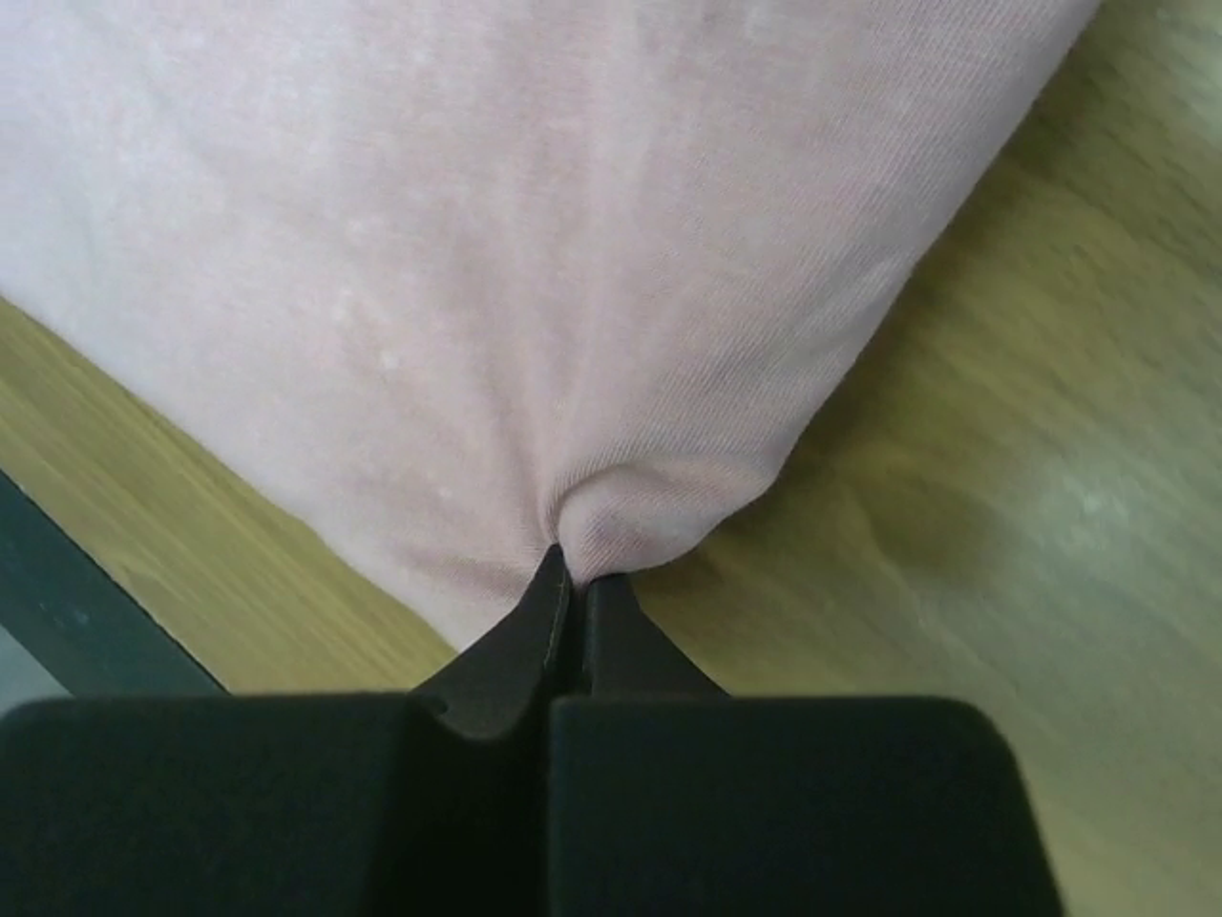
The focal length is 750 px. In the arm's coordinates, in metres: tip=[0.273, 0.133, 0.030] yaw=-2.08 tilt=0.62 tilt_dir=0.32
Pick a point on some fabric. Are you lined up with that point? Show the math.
Fabric: pixel (499, 277)
Where the gripper would land if lowered vertically: (627, 519)
Gap right in the picture ≈ -0.023 m
Gap up in the picture ≈ 0.053 m
Picture right, in the arm's axes = (cos(yaw), sin(yaw)) = (cos(-2.08), sin(-2.08)) = (-0.487, -0.873)
Picture up, in the arm's axes = (-sin(yaw), cos(yaw)) = (0.873, -0.487)
Move = gap right · picture right + gap up · picture up = -0.023 · (-0.487, -0.873) + 0.053 · (0.873, -0.487) = (0.057, -0.006) m
Target = tip + move = (0.273, 0.133) + (0.057, -0.006) = (0.330, 0.127) m
Length of the move = √(0.057² + (-0.006)²) = 0.057 m
Lined up (within 0.02 m)? 0.057 ≥ 0.02, so no
